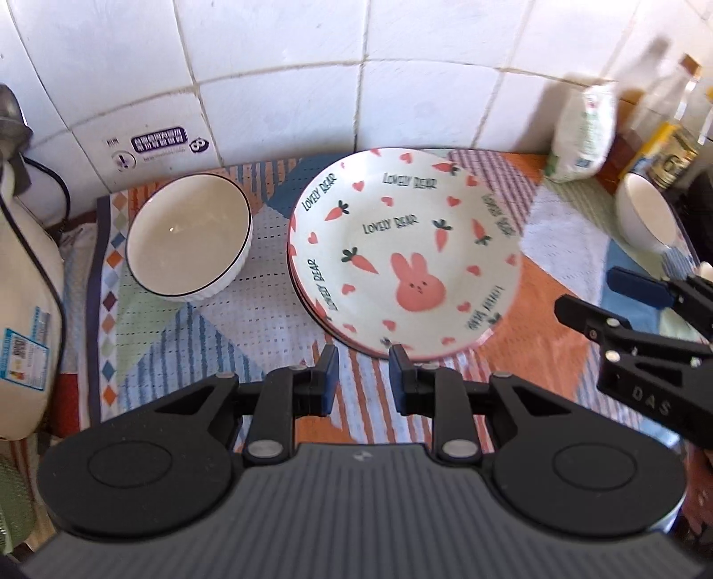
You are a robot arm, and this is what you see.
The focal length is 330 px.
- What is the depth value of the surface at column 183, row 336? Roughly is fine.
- about 0.27 m
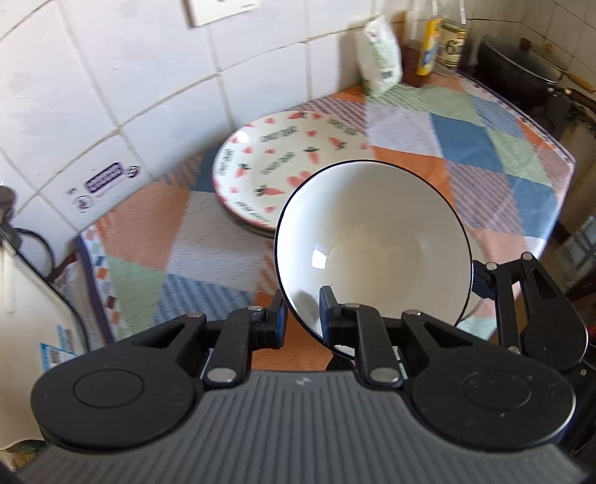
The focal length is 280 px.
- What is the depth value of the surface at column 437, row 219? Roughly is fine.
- about 0.16 m
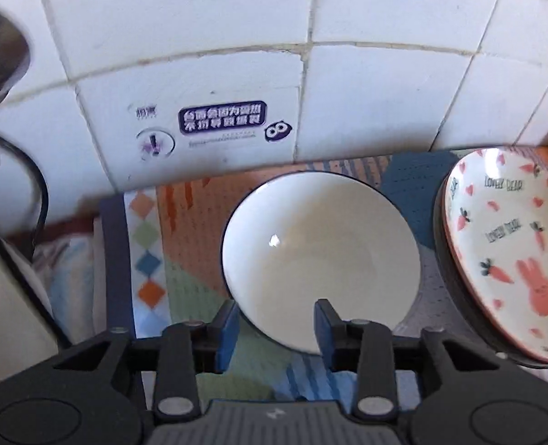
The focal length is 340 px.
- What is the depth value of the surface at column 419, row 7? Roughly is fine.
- about 0.18 m
